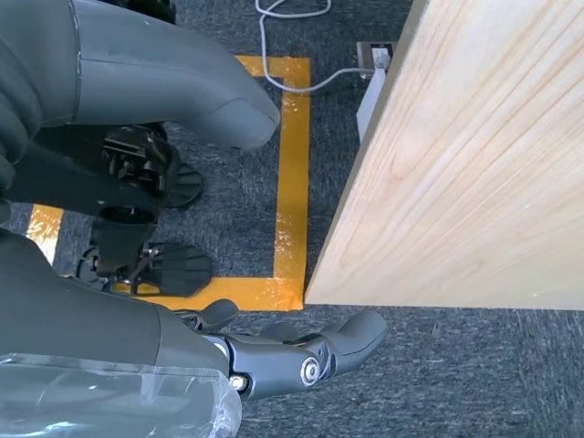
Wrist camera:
Depth to the spot at pixel (384, 361), please. It's roughly 0.710 m from the lens.
I need to know if the spot at pixel (531, 30) is closer than 0.09 m to the camera. (yes/no) No.
Estimate the depth separation of the spot at pixel (204, 203) relative to the spot at pixel (495, 171). The spot at pixel (204, 203) is farther by 0.522 m.
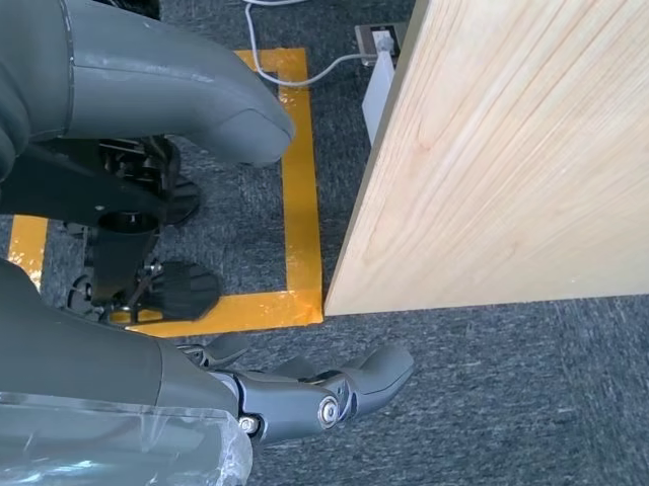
Depth to the spot at pixel (434, 335), please. It's roughly 0.748 m from the lens.
I need to know if the spot at pixel (528, 430) is closer than 0.4 m to the camera. (yes/no) No.
Estimate the depth separation of the spot at pixel (283, 181) relative to the spot at pixel (429, 170). The spot at pixel (283, 181) is farther by 0.502 m.
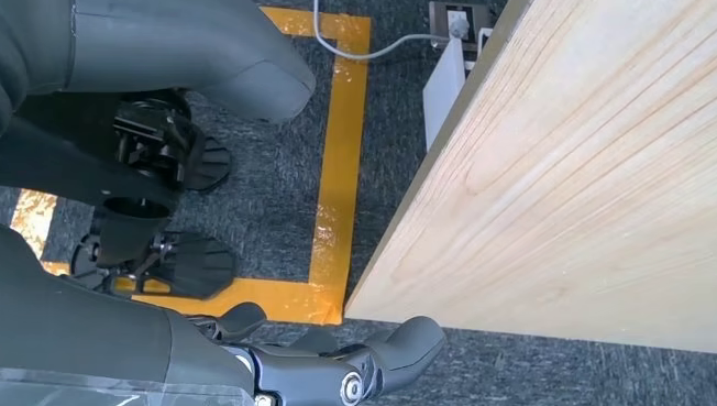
Depth to the spot at pixel (595, 76), please. It's roughly 0.176 m from the lens.
I need to know if the spot at pixel (545, 54) is closer than 0.3 m to the camera. (yes/no) Yes.
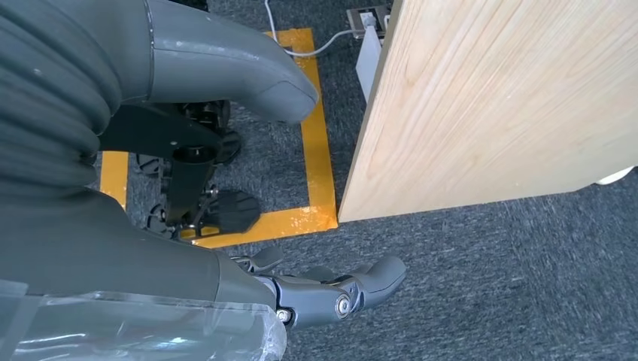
Depth to the spot at pixel (514, 184), please. It's roughly 0.665 m from the lens.
I need to know if the spot at pixel (492, 222) is closer than 2 m to the camera. (yes/no) Yes.
